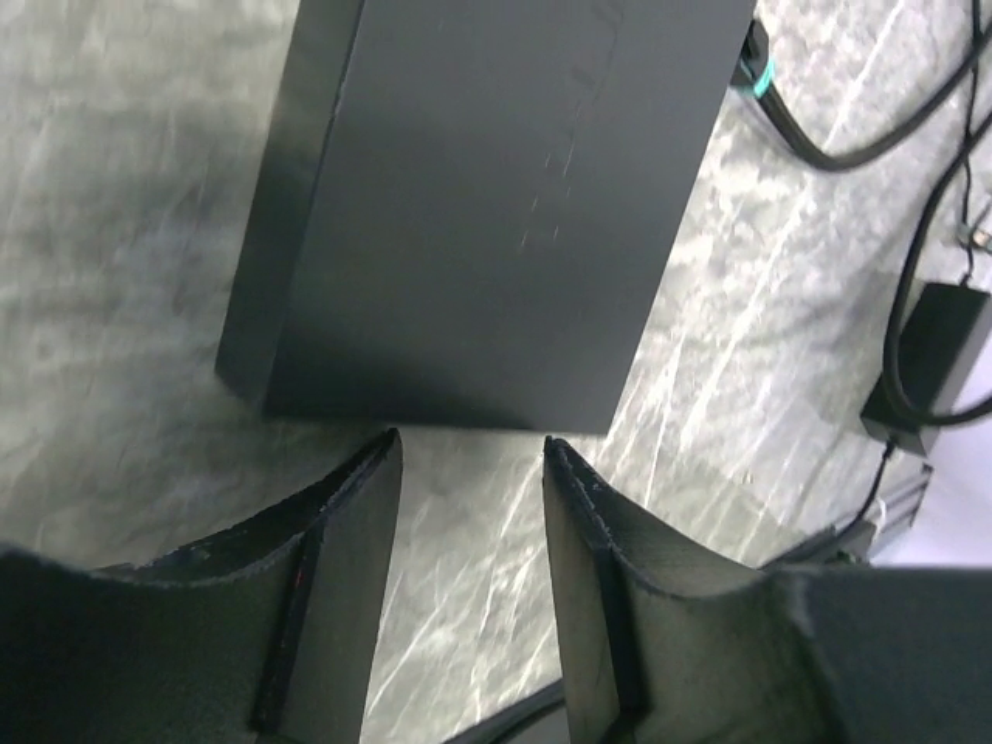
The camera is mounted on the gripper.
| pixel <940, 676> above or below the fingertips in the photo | Below. |
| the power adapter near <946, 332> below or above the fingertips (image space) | Above. |
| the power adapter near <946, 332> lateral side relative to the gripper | Right. |
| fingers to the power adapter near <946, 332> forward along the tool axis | 19 cm. |
